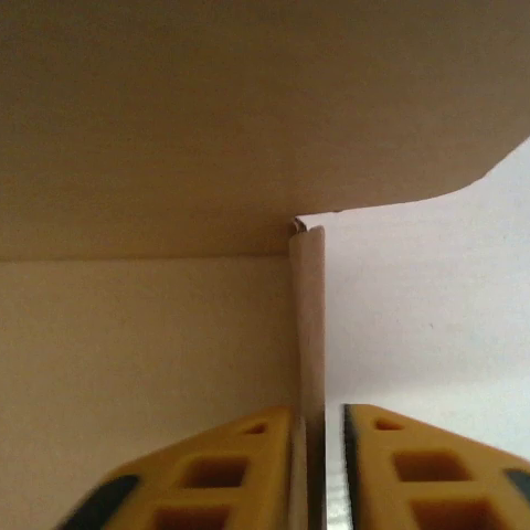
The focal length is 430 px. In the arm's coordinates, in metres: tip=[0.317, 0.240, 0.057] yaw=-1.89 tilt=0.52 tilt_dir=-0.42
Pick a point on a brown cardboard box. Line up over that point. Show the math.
Brown cardboard box: at (148, 135)
Where the gripper would land: (320, 389)
Offset right in the image: about -0.026 m
Offset up in the image: about 0.050 m
Image right, in the arm's axes = (cos(yaw), sin(yaw)) = (cos(-1.89), sin(-1.89)) = (-0.314, -0.949)
Image up, in the arm's axes = (-sin(yaw), cos(yaw)) = (0.949, -0.314)
Move = offset right * image right + offset up * image up = -0.026 * (-0.314, -0.949) + 0.050 * (0.949, -0.314) = (0.056, 0.009) m
Target = tip + move = (0.317, 0.240) + (0.056, 0.009) = (0.373, 0.249) m
Distance to move = sqrt(0.056^2 + 0.009^2) = 0.057 m
Lined up before the move (within 0.02 m)? 0.057 >= 0.02, so no
